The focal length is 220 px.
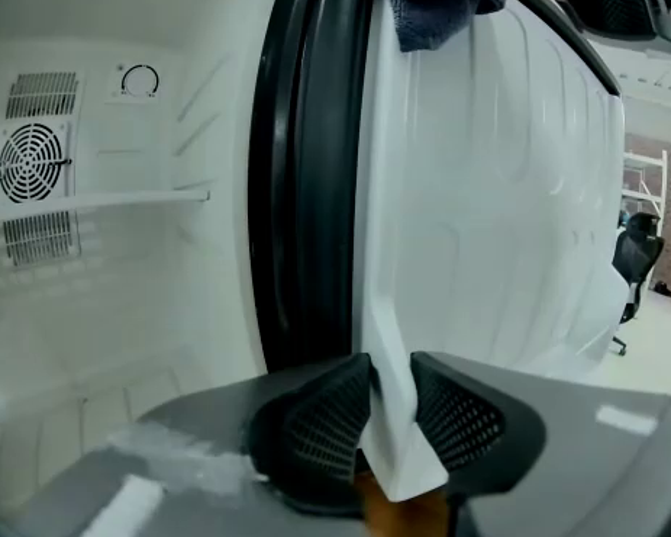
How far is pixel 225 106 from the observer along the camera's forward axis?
10.6 centimetres

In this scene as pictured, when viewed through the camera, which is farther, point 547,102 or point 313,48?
point 547,102

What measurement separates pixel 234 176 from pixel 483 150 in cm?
14.6

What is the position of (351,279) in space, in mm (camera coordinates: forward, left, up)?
(106, -8, -5)

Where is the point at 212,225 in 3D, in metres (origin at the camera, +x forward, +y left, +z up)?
(0.138, 0.081, 0.026)

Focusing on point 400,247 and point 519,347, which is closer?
point 400,247

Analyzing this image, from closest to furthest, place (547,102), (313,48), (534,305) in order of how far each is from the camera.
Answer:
(313,48) < (547,102) < (534,305)

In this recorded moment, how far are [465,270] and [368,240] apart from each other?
0.08 meters

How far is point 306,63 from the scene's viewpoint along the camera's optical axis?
0.228 feet

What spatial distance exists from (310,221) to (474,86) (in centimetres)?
12.5

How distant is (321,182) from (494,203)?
110mm

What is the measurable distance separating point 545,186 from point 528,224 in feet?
0.12

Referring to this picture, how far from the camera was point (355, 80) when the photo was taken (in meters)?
0.07

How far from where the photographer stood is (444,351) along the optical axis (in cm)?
14.2

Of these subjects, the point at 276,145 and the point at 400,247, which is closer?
the point at 276,145

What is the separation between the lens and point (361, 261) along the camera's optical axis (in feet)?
0.33

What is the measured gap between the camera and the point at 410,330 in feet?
0.43

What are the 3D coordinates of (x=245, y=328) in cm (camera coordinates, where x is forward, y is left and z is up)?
(15.1, 6.2, -4.2)

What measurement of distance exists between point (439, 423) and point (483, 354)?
11.6cm

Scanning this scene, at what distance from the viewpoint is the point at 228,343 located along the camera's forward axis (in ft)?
0.53

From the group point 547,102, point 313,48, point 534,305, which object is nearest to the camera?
point 313,48

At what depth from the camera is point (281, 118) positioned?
8.9 cm

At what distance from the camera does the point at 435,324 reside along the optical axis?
0.13 metres
